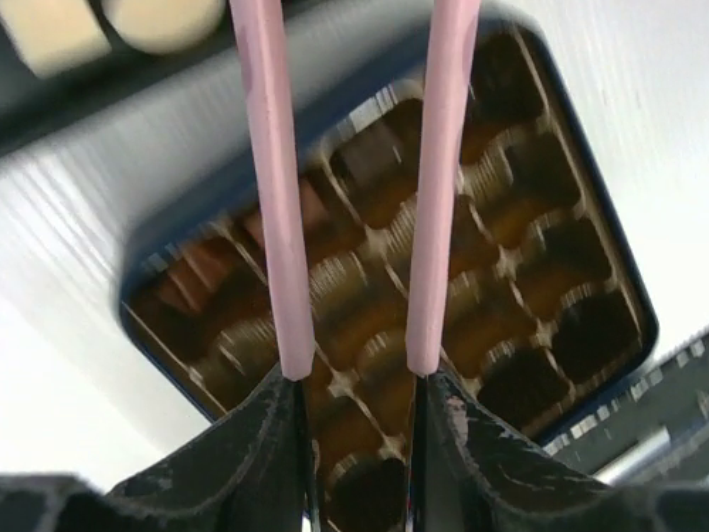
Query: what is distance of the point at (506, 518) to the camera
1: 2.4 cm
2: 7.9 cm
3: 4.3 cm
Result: 3
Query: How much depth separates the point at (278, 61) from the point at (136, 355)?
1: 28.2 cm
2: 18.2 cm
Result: 2
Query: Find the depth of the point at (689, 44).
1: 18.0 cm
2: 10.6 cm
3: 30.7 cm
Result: 3
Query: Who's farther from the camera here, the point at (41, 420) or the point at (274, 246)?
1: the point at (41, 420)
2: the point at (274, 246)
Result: 1
